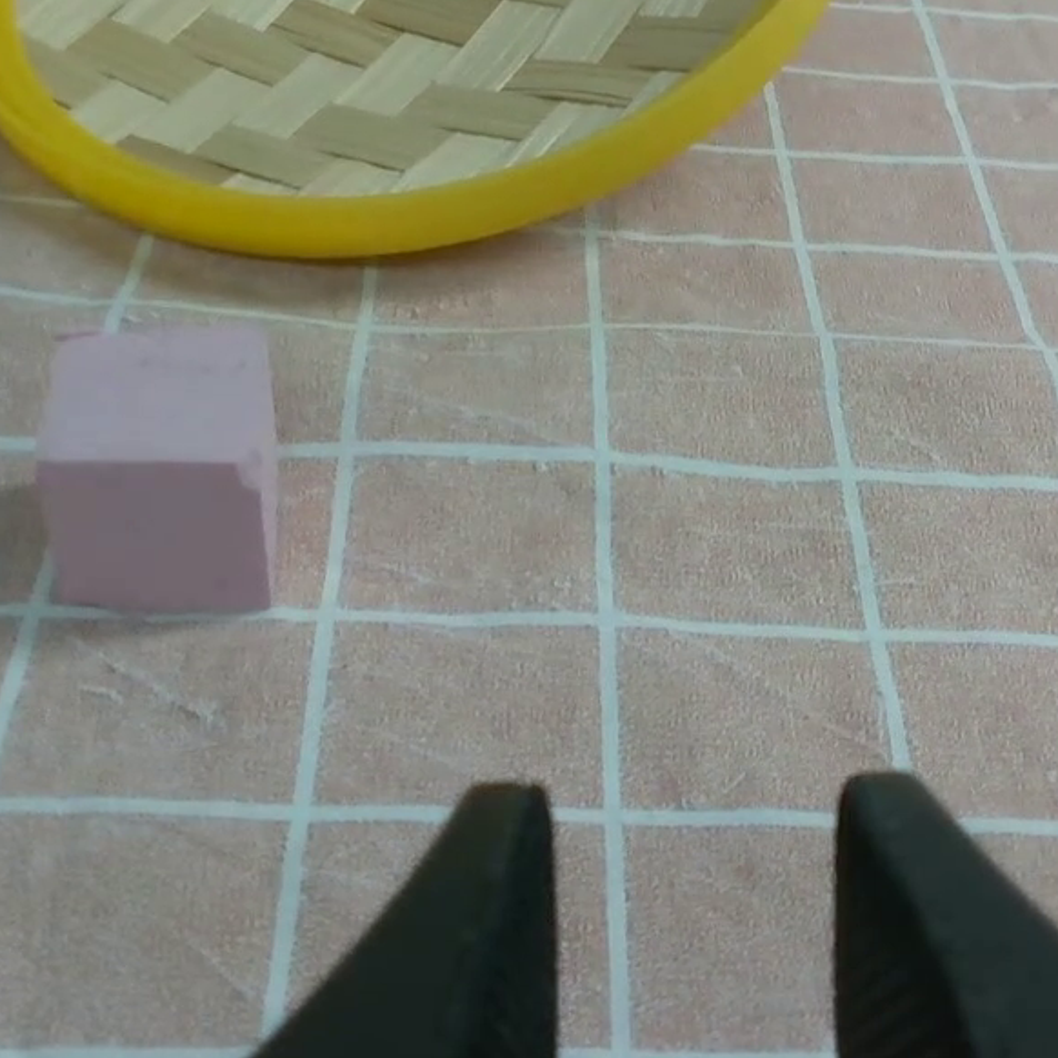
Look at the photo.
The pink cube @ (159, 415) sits 26.3 centimeters from the camera.
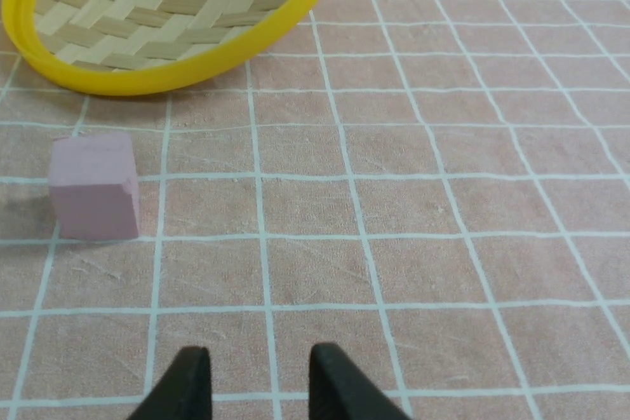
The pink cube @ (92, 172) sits 24.4 centimeters from the camera.
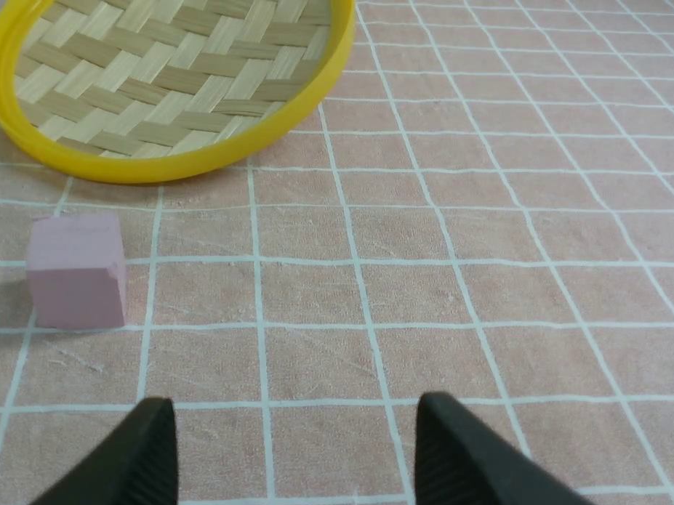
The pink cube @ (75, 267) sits 25.3 centimeters from the camera.
